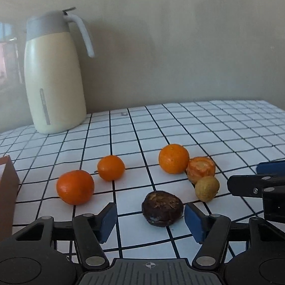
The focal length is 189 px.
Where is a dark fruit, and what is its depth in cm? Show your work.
Pixel: (162, 209)
Edges: (156, 226), (167, 192)
Span in pixels = √((167 - 156)² + (226 - 192)²) = 36 px
True span ≈ 3.4 cm
Depth = focal length · true span / span in pixels = 189 · 3.4 / 36 = 17.9 cm
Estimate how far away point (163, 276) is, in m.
0.054
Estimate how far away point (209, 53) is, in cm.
46.4
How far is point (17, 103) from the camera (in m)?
0.419
